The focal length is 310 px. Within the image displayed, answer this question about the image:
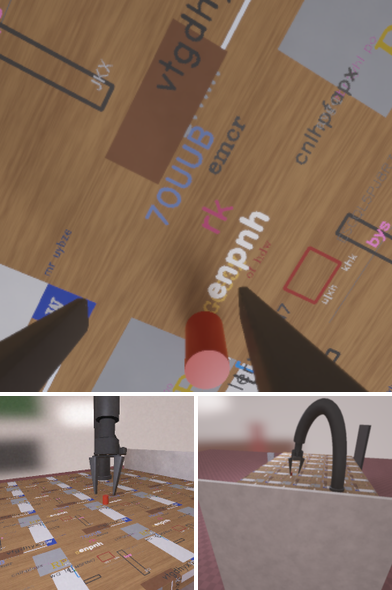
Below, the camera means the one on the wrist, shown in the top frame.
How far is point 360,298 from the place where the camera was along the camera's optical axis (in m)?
0.159

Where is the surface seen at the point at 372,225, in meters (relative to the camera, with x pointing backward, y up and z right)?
(-0.149, -0.014, 0.088)

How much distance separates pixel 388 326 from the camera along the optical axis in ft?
0.537

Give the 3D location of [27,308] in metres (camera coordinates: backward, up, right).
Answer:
(-0.155, -0.052, -0.078)

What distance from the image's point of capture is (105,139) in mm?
136

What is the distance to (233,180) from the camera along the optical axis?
0.142 meters

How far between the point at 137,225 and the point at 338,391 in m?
0.105

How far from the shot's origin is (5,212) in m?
0.143

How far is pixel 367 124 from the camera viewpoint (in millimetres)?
136

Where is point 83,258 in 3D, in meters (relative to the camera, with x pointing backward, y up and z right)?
(-0.149, -0.028, -0.051)

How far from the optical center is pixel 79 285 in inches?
6.01

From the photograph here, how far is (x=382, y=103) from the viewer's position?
134 millimetres

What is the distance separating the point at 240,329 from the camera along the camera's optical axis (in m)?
0.161

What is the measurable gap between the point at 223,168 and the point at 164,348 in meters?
0.096
